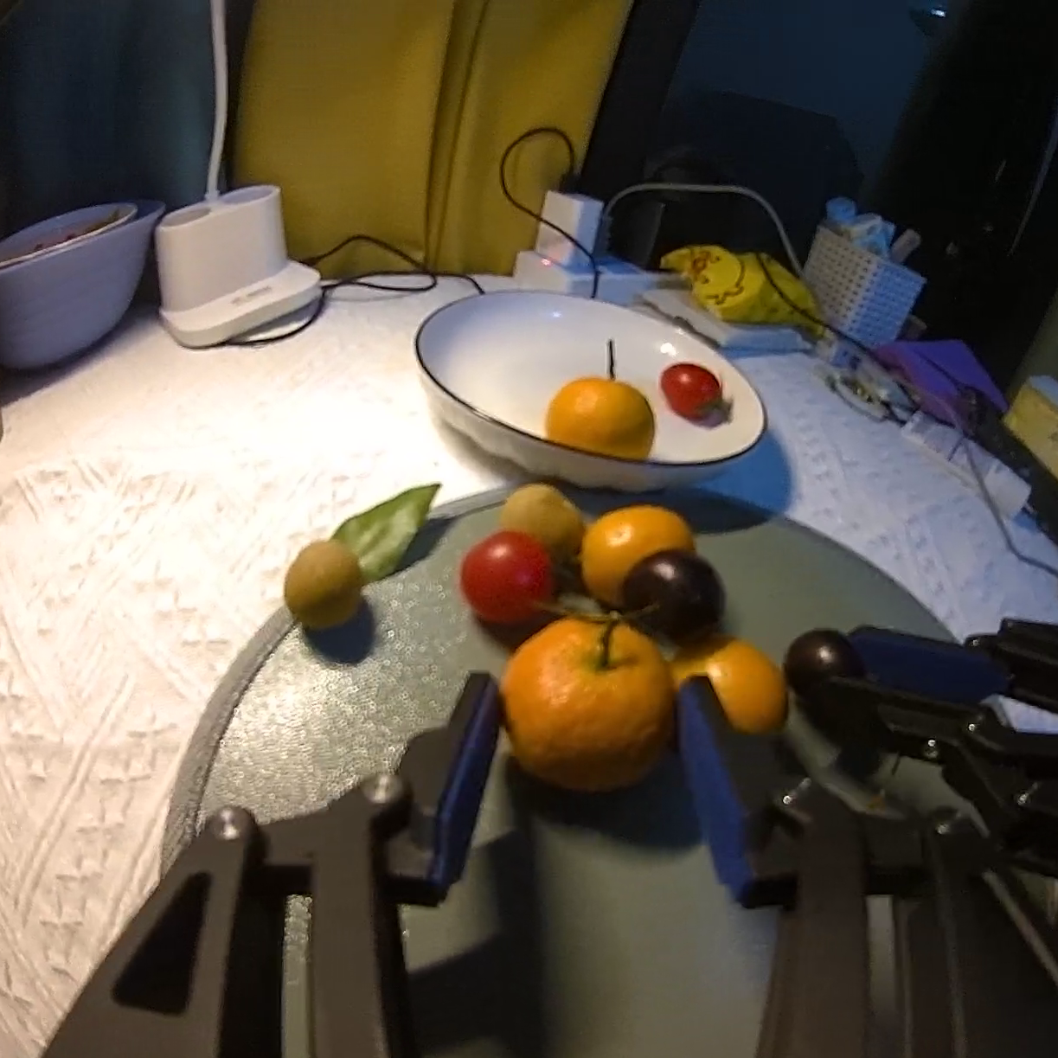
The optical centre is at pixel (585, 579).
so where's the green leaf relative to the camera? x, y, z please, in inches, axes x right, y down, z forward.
(-2.6, -0.3, 6.5)
